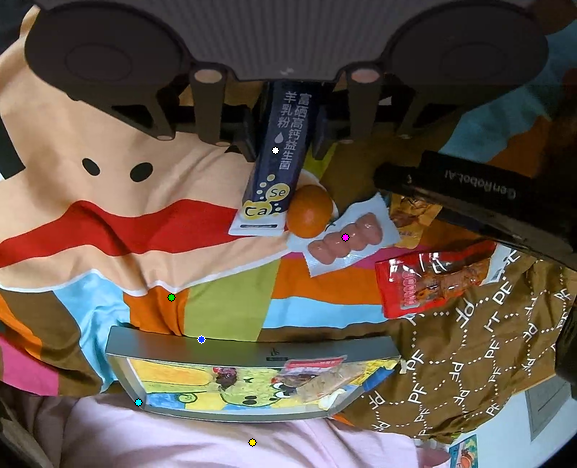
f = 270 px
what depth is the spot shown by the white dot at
13.1 centimeters

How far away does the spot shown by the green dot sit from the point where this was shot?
22.1 centimeters

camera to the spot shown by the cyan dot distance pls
29.9 centimeters

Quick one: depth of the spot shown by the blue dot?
25.0 centimeters

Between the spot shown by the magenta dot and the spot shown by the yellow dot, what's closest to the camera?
The spot shown by the magenta dot

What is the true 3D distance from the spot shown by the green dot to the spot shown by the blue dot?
6.4 centimeters

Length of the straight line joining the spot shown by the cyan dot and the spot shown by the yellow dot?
20.6 centimeters

